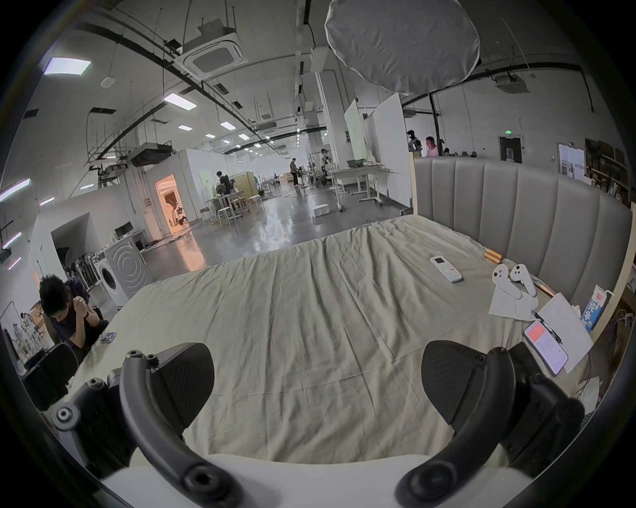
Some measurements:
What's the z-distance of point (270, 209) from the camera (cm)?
The depth is 509.3cm.
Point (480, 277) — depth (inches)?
It's about 17.8in away.
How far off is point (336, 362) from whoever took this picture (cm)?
The camera is 36.1cm from point (336, 362).
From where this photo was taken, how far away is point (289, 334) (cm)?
Close to 45.7cm.
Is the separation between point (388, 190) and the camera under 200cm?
no
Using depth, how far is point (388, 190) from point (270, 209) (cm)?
324.1cm
